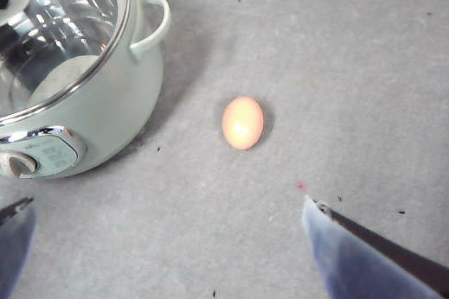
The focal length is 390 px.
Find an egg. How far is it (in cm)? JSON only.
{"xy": [242, 122], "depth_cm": 39.3}
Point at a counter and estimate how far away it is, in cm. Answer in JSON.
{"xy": [380, 56], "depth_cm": 43.2}
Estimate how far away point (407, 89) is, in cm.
40.7
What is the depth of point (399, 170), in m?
0.37
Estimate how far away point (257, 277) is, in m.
0.35
